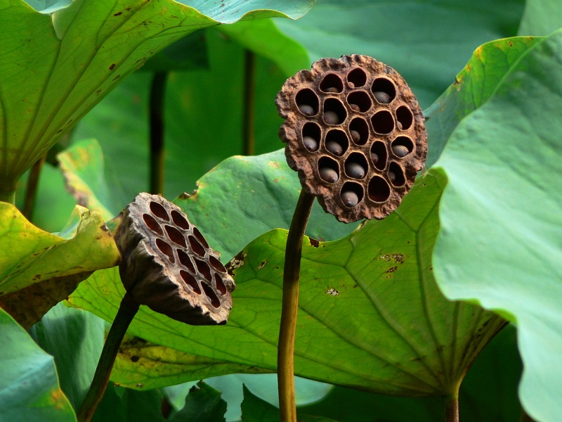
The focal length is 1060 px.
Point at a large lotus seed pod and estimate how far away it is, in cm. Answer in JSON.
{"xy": [353, 136], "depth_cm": 64.0}
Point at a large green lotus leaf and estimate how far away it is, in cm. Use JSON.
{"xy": [336, 307], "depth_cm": 78.8}
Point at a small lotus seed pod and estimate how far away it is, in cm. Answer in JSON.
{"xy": [171, 263], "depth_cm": 65.0}
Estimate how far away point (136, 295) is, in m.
0.655
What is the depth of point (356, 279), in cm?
76.8
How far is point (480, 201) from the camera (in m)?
0.643
